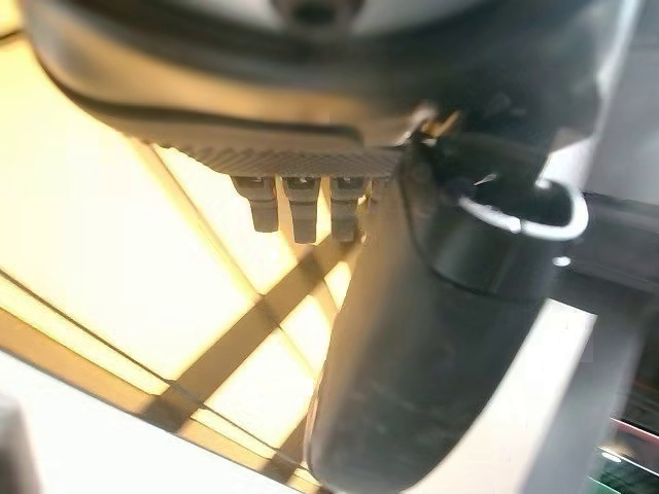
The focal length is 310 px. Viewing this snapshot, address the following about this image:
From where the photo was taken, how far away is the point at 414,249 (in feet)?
0.162

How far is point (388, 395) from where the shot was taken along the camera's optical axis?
63 mm

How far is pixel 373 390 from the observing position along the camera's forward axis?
63mm

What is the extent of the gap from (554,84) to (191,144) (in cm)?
6.3

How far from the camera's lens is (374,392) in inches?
2.49

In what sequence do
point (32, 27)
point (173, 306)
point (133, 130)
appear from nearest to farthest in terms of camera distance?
point (32, 27), point (133, 130), point (173, 306)

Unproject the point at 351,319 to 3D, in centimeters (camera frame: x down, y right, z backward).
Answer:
(1.2, 0.1, -6.3)

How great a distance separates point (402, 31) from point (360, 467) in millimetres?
88

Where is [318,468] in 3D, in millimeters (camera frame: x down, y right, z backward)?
(57, -7, -87)

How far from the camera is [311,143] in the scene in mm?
62

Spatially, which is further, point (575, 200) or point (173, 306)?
point (173, 306)

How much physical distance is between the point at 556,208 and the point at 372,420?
53 millimetres

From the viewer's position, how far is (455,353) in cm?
5.3

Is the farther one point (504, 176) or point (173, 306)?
point (173, 306)

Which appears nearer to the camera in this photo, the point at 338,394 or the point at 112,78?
the point at 112,78

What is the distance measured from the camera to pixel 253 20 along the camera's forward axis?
0.040 m

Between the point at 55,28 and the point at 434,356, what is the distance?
2.75 inches

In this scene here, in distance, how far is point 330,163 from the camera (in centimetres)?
7.3

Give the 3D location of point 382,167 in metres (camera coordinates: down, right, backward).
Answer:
(-0.022, 0.009, -0.073)

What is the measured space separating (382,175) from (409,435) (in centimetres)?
6.1

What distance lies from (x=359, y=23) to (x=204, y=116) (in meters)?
0.030

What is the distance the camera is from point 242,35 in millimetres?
42

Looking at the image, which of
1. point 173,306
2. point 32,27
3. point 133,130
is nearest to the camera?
point 32,27
